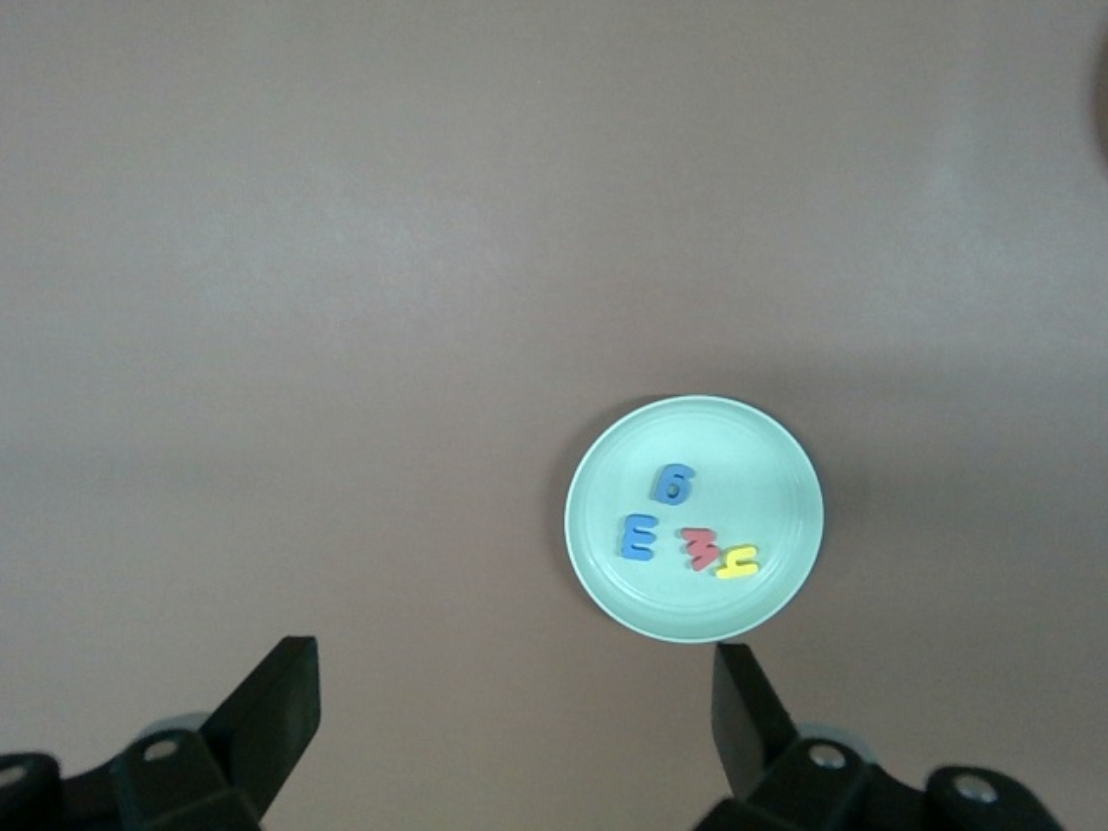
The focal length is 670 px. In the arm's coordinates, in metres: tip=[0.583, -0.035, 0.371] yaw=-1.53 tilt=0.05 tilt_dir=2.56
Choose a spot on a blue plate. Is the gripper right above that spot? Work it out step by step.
Blue plate: pixel (695, 506)
Spot straight below the gripper: (561, 438)
Gap right in the image ≈ 0.107 m
Gap up in the image ≈ -0.055 m
Image right, in the arm's axes = (cos(yaw), sin(yaw)) = (cos(-1.53), sin(-1.53)) = (0.041, -0.999)
Image up, in the arm's axes = (-sin(yaw), cos(yaw)) = (0.999, 0.041)
Move = gap right * image right + gap up * image up = 0.107 * (0.041, -0.999) + (-0.055) * (0.999, 0.041) = (-0.051, -0.109) m
New position = tip + move = (0.583, -0.035) + (-0.051, -0.109) = (0.532, -0.144) m
Distance to move = sqrt((-0.051)^2 + (-0.109)^2) = 0.120 m
Lined up (within 0.02 m)? 0.120 >= 0.02, so no
